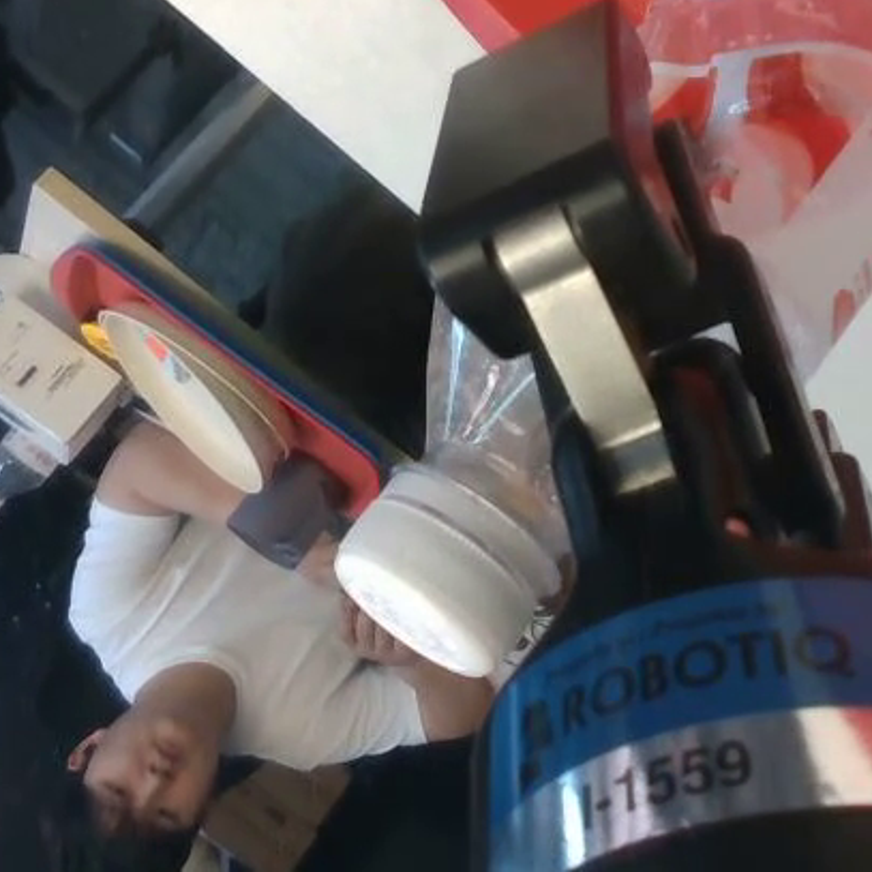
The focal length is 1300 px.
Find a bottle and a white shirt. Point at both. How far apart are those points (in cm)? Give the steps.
Bottle: pixel (843, 13), depth ≈ 23.9 cm
White shirt: pixel (170, 592), depth ≈ 176.6 cm
Offset in the image plane ≈ 63.7 cm
Depth offset = 176.6 - 23.9 = 152.7 cm
Straight-line distance = sqrt(offset in the image plane^2 + depth offset^2) = sqrt(63.7^2 + 152.7^2) = 165.5 cm
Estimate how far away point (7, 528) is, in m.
3.800
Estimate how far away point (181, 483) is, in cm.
165.5
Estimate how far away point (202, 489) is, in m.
1.647
